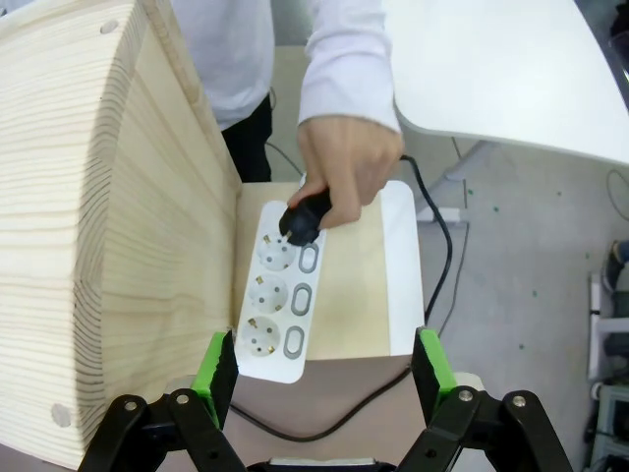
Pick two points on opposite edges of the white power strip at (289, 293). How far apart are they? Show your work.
True size ≈ 6.7 cm
Endpoints: (246, 286), (315, 298)
Size in the image = √((315 − 246)² + (298 − 286)²) = 70 px
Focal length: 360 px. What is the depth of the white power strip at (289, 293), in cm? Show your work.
Distance = focal length × true size / size in the image = 360 × 6.7 / 70 = 34.5 cm
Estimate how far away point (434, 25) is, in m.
0.533
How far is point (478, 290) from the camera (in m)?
1.339
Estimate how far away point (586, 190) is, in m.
1.469
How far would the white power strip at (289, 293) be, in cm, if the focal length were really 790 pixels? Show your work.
Distance = focal length × true size / size in the image = 790 × 6.7 / 70 = 75.6 cm
